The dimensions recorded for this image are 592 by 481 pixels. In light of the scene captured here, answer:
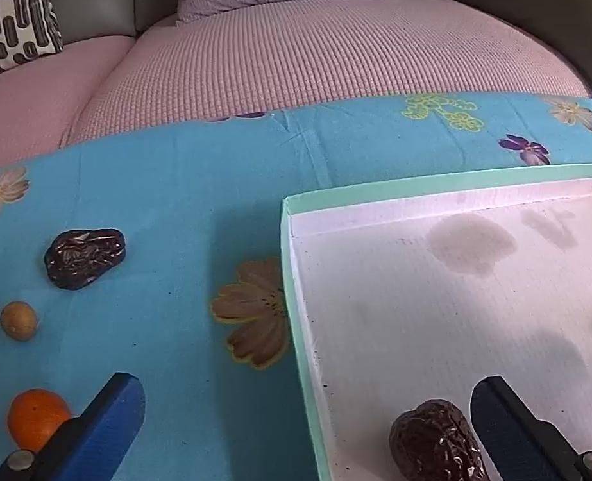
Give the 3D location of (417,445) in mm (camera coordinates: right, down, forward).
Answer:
(45, 76, 127)

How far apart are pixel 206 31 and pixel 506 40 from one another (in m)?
0.457

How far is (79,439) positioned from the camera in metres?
0.070

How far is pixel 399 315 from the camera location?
0.196 metres

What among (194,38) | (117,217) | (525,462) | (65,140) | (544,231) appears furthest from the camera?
(194,38)

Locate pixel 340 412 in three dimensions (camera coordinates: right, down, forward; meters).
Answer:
(0.020, 0.077, 0.164)

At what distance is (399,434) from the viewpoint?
0.441ft

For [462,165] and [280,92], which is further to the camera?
[280,92]

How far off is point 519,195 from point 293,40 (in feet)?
1.179

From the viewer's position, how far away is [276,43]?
468mm

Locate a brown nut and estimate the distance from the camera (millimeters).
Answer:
[17, 320], 193 millimeters

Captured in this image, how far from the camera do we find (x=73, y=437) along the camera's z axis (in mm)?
70

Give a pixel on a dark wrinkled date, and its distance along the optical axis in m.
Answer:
(442,457), 0.122 m

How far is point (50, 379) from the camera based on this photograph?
0.183m

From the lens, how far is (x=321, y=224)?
0.763 feet

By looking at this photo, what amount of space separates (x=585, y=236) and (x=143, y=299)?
0.975 feet

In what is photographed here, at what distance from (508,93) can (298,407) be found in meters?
0.385

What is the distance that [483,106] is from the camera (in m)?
0.343
